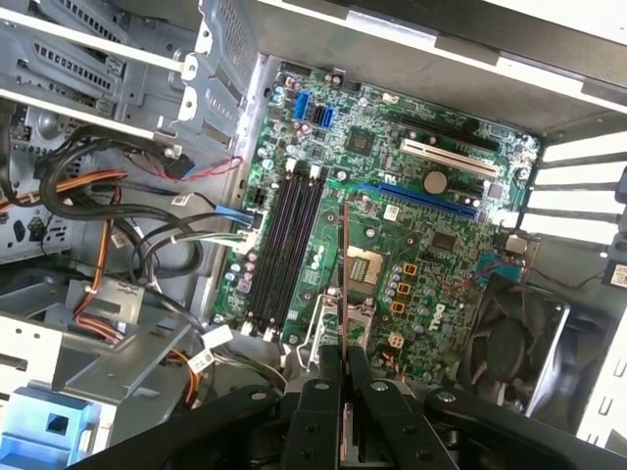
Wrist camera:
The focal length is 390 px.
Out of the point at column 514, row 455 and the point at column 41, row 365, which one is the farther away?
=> point at column 41, row 365
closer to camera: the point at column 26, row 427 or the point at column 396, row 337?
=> point at column 26, row 427
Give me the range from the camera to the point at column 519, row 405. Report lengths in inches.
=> 9.0
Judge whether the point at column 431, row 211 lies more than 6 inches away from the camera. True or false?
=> True
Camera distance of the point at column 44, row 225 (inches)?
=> 12.7
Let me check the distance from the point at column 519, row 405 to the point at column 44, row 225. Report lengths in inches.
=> 14.9
